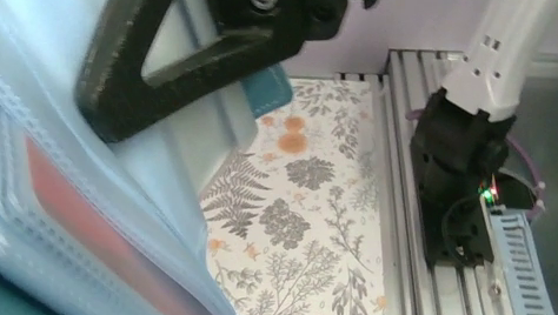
* **camera range to the spot at 258,169:** 26 inches
* **camera range to the spot at 341,256:** 22 inches
* **camera range to the spot at 224,44:** 6 inches
* **camera range to the spot at 518,215:** 24 inches
* **camera range to the spot at 113,183:** 3 inches
* **camera range to the spot at 290,293:** 21 inches
* **the spot at 385,44 camera distance:** 33 inches
